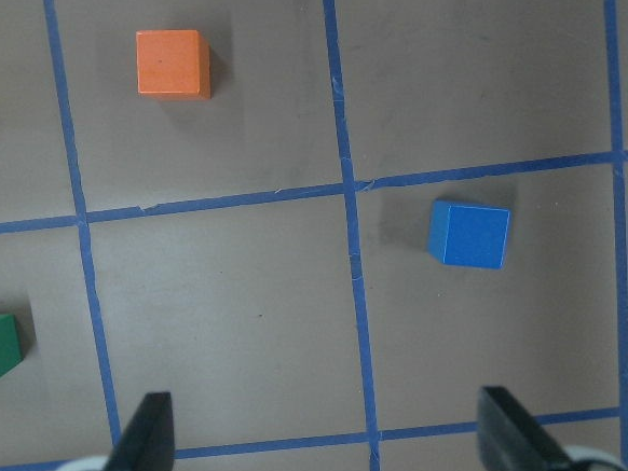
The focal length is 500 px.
Along the approach direction, how far is the orange block past the fingertips (centimetres)?
The axial distance from the jaws to the orange block is 24.9 centimeters.
The orange block sideways from the fingers: how far (centimetres)?
Centering the tool tip on the orange block calls for a sideways translation of 10.0 centimeters left.
Need the vertical delta between the gripper's pointing axis and the orange block in tool coordinates. [centimetres]
The vertical component of the orange block's offset from the gripper axis, in the wrist image, is 15.4 centimeters up.
